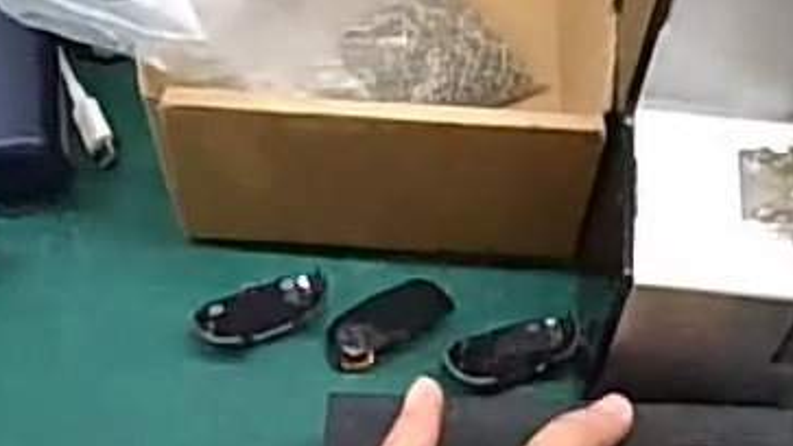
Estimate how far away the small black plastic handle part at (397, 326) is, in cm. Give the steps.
Edges: (327, 359), (445, 290)
Real size ~ 4.2 cm
Size in pixels = sqrt((445 - 327)**2 + (359 - 290)**2) = 137 px
Focal length ~ 1260 px
Distance = focal length * real size / size in pixels = 1260 * 4.2 / 137 = 38.6 cm
